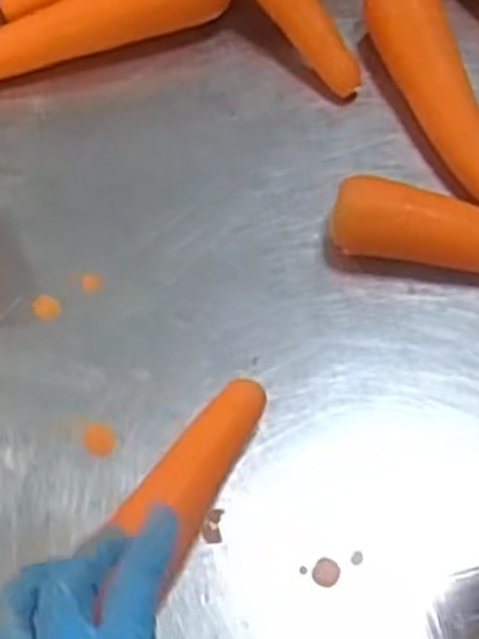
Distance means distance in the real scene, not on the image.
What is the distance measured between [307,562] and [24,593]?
0.543 ft

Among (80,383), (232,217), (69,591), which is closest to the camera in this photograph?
(69,591)

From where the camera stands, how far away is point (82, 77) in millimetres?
634

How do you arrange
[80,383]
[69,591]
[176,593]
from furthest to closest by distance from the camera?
[80,383], [176,593], [69,591]

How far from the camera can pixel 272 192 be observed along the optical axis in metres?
0.595

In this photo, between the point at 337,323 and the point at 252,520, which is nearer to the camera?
the point at 252,520

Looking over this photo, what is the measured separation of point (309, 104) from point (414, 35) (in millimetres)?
80

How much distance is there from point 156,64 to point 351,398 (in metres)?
0.270

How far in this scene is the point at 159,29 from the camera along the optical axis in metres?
0.625

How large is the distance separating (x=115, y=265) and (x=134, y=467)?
0.130m

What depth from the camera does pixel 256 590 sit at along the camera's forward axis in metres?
0.484

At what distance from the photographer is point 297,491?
1.664 feet

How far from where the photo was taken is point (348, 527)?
19.74 inches

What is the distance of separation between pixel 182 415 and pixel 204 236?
0.120 meters

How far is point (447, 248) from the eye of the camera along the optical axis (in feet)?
1.794

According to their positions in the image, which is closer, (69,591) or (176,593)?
(69,591)

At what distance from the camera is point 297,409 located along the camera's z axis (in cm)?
53.0

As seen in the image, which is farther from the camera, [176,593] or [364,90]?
[364,90]

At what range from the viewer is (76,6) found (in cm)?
60.3

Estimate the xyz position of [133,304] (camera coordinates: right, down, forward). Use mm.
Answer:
(-64, -9, 559)

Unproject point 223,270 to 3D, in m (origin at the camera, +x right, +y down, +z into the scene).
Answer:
(-0.010, -0.031, 0.572)

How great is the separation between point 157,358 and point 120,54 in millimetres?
230

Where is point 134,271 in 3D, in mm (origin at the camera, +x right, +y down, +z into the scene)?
(-64, -30, 569)
